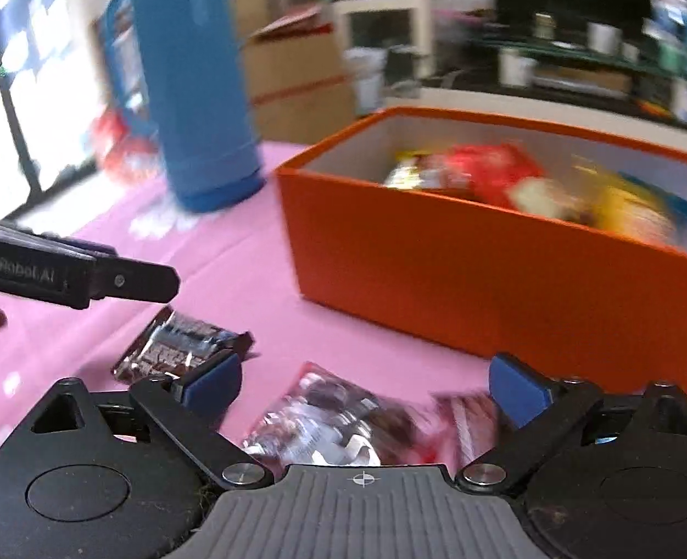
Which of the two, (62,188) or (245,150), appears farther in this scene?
(62,188)

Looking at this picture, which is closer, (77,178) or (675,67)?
(675,67)

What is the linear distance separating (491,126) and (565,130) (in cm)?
6.5

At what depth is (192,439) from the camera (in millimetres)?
69

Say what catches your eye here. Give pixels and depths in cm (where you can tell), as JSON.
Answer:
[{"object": "red pack", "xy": [465, 425], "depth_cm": 17.8}, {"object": "clear-and-brown snack pack", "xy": [328, 425]}]

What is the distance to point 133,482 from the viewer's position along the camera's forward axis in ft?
0.177

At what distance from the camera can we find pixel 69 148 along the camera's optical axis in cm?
214.3

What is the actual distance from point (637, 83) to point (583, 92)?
23.9cm

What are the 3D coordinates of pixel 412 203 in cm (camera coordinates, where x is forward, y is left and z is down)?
(20.3, -3.5, -3.9)

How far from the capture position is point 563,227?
0.162 meters

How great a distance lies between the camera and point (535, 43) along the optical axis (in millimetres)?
1246

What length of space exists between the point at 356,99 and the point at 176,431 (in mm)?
1742

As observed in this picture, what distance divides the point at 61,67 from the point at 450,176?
2.840m

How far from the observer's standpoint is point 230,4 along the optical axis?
37.4 cm

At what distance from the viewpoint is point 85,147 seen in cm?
220.5

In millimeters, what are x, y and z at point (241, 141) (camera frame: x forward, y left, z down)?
(441, 118, -156)

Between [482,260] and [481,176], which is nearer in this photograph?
[482,260]

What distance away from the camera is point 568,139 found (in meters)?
0.282
